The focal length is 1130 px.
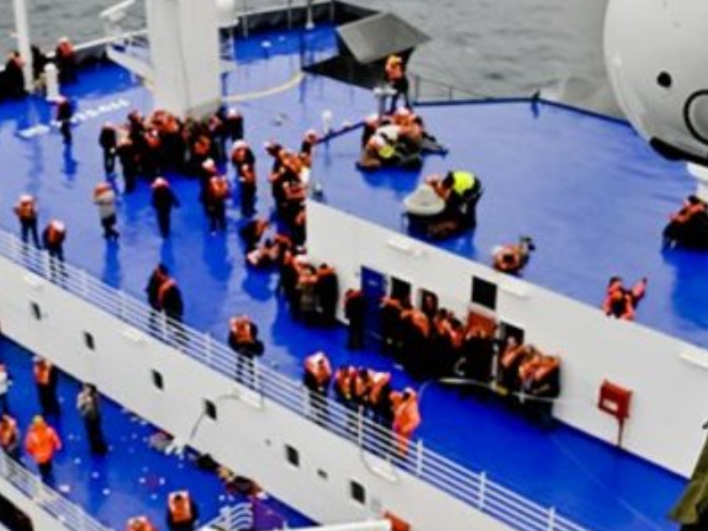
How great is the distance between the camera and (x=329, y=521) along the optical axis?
47.9 feet

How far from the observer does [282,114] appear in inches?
910

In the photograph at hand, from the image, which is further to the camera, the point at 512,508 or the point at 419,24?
the point at 419,24

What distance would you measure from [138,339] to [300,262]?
256 cm

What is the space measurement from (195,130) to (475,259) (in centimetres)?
830

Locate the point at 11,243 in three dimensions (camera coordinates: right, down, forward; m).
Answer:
(-5.49, -0.36, 18.12)

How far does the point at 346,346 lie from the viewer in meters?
16.0

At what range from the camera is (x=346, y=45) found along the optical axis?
24077mm

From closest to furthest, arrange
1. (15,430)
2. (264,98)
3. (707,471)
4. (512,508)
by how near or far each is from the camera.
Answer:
1. (707,471)
2. (512,508)
3. (15,430)
4. (264,98)

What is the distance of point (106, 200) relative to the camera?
18.5 m

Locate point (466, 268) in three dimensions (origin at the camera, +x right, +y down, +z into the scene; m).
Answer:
(1.45, 0.03, 14.65)

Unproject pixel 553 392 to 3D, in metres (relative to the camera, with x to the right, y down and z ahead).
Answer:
(2.51, 1.60, 14.19)

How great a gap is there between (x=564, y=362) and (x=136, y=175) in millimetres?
9763

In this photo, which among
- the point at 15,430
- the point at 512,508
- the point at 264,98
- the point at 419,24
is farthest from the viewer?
the point at 419,24

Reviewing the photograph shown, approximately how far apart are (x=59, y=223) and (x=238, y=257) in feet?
9.81

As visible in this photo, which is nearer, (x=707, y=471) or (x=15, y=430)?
(x=707, y=471)

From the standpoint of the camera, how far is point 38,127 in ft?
76.6

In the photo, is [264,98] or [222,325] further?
[264,98]

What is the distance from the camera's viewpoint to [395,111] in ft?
64.7

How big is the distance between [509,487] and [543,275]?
2.74 meters

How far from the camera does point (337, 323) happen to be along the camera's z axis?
16.5 meters

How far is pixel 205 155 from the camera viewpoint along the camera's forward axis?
814 inches

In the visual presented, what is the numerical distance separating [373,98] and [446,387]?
10.2 metres
